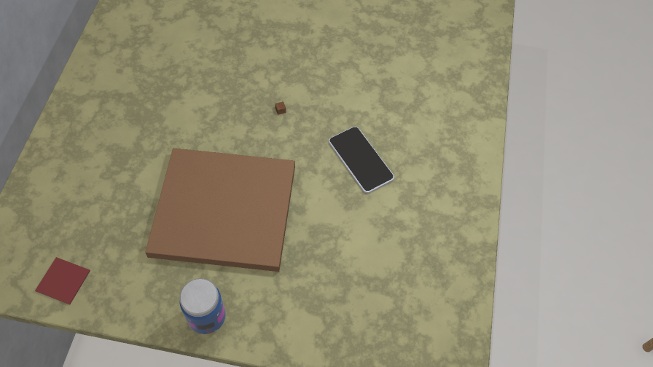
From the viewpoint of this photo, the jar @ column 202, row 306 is 3.6 feet away.
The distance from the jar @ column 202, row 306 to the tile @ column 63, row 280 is 1.0 feet.
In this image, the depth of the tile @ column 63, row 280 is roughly 4.0 feet.
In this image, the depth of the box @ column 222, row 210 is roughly 4.2 feet.
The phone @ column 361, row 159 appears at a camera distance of 4.5 feet.
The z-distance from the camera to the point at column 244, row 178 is 4.3 feet.
